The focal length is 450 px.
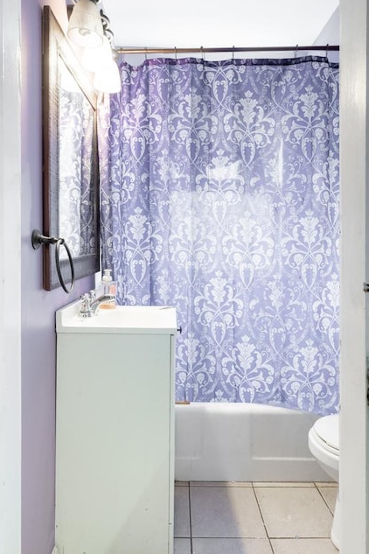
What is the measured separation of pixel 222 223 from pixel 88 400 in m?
1.07

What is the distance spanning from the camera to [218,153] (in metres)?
2.28

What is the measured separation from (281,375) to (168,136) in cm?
135

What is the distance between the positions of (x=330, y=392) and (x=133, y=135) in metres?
1.65

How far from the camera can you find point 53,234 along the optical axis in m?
1.54

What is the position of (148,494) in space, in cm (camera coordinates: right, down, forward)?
(-13, 78, 173)

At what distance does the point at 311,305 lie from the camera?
2.29 metres

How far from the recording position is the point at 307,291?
228 centimetres

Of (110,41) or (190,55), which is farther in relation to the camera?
(190,55)

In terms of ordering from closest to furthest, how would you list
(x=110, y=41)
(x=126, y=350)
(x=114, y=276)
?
(x=126, y=350)
(x=110, y=41)
(x=114, y=276)

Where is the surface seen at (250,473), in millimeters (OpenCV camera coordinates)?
(336, 979, 2335)

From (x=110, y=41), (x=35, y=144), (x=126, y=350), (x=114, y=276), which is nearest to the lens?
(x=35, y=144)

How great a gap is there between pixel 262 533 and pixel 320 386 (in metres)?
0.73

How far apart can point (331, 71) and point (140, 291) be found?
149 cm

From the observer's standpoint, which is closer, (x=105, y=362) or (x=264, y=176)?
(x=105, y=362)

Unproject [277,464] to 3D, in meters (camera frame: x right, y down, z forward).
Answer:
(0.47, 0.93, 2.32)

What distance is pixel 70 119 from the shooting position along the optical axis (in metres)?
1.72

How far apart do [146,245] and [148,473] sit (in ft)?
3.52

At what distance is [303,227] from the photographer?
227 cm

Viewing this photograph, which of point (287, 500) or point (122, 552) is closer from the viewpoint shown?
point (122, 552)

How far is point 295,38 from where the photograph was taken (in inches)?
100

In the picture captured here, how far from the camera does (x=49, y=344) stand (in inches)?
63.8

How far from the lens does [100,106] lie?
227 centimetres
